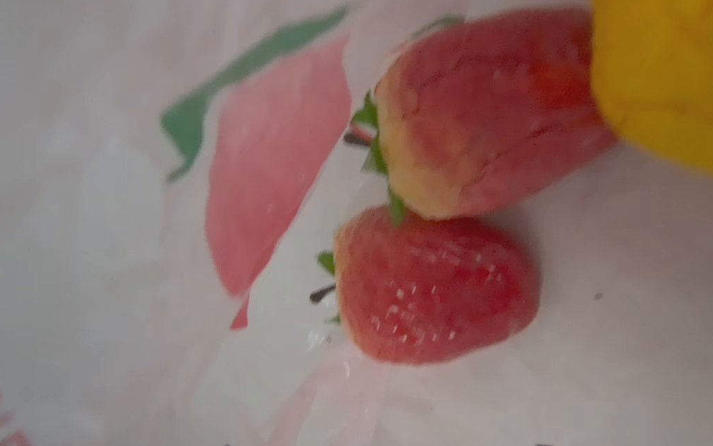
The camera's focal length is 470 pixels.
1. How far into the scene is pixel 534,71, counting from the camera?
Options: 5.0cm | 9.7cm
9.7cm
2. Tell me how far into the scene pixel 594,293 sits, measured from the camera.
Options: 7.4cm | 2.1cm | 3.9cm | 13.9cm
13.9cm
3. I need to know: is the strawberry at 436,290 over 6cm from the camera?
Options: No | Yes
Yes
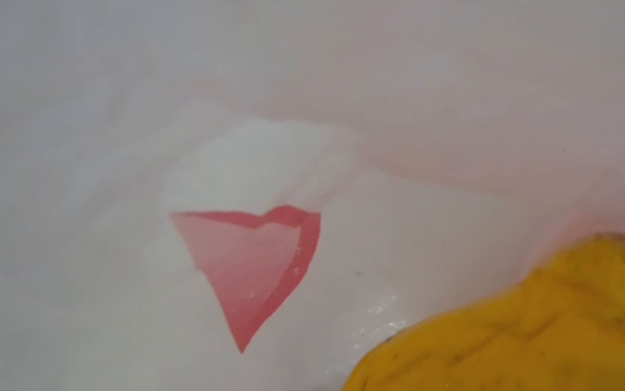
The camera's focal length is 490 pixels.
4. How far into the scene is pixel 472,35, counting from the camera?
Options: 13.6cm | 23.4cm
13.6cm
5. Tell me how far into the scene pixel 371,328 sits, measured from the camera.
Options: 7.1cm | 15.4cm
15.4cm
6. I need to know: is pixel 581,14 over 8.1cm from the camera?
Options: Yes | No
Yes
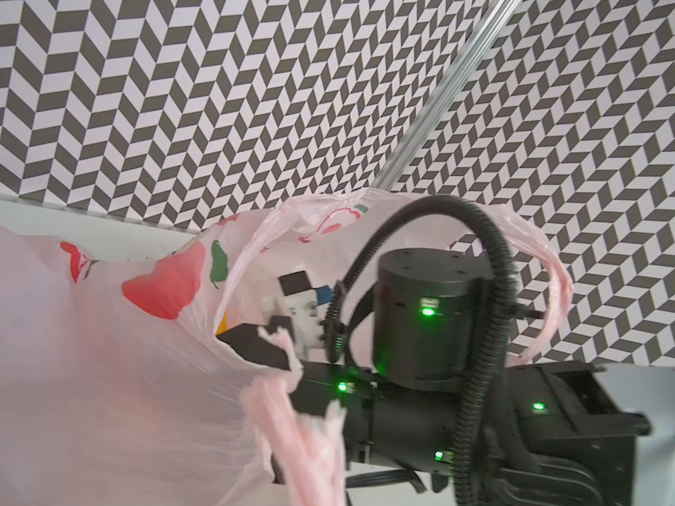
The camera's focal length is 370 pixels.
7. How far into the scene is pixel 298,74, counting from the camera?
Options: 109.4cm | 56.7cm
56.7cm
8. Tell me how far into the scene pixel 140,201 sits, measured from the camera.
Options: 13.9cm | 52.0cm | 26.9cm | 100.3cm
52.0cm
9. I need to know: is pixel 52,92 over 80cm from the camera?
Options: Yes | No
No
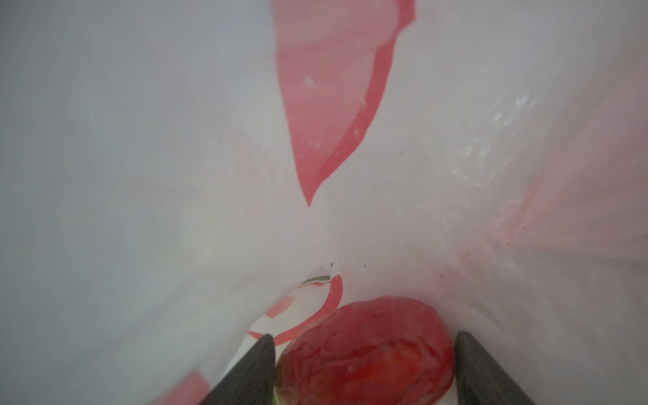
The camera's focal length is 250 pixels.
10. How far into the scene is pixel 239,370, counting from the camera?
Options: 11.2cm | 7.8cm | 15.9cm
7.8cm
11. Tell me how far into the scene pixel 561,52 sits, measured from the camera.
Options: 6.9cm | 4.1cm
6.9cm
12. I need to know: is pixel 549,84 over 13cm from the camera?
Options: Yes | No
No
